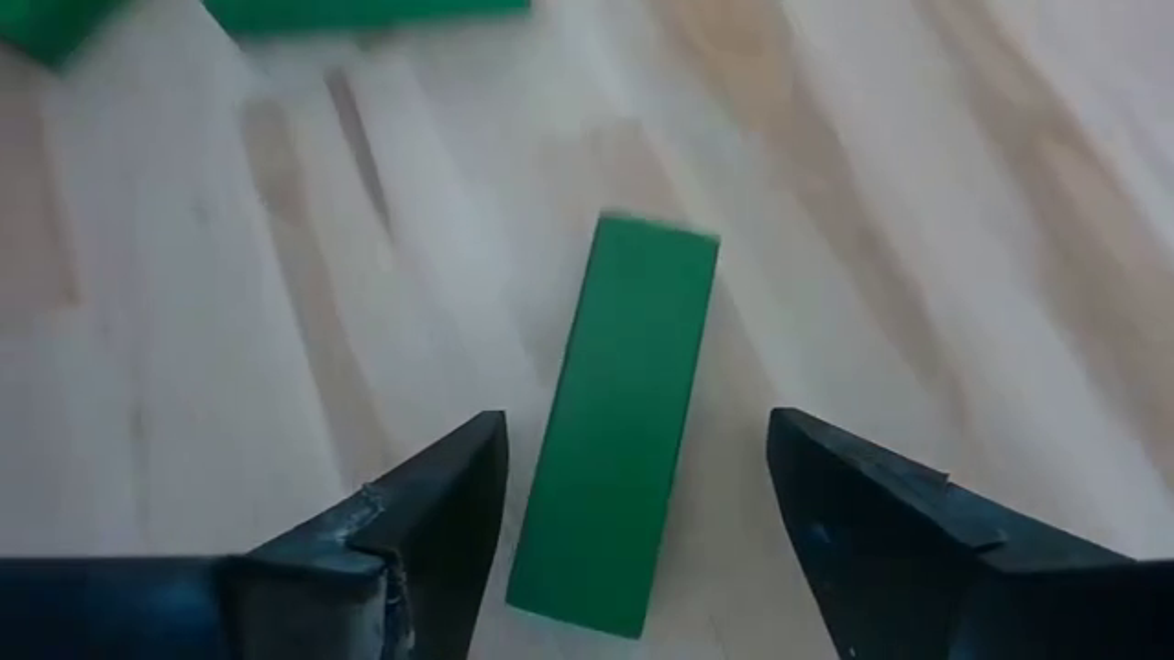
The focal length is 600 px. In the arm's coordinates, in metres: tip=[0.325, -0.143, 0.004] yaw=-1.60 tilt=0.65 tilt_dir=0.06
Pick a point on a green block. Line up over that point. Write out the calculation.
Green block: at (620, 420)
Where the gripper would land: (646, 439)
Gap right in the picture ~ -0.005 m
Gap up in the picture ~ 0.003 m
Picture right, in the arm's axes = (cos(yaw), sin(yaw)) = (cos(-1.60), sin(-1.60)) = (-0.029, -1.000)
Picture up, in the arm's axes = (-sin(yaw), cos(yaw)) = (1.000, -0.029)
Move = gap right * picture right + gap up * picture up = -0.005 * (-0.029, -1.000) + 0.003 * (1.000, -0.029) = (0.003, 0.005) m
New position = tip + move = (0.325, -0.143) + (0.003, 0.005) = (0.328, -0.138) m
Length of the move = sqrt(0.003**2 + 0.005**2) = 0.006 m
Lined up already (within 0.02 m)? 0.006 < 0.02, so yes
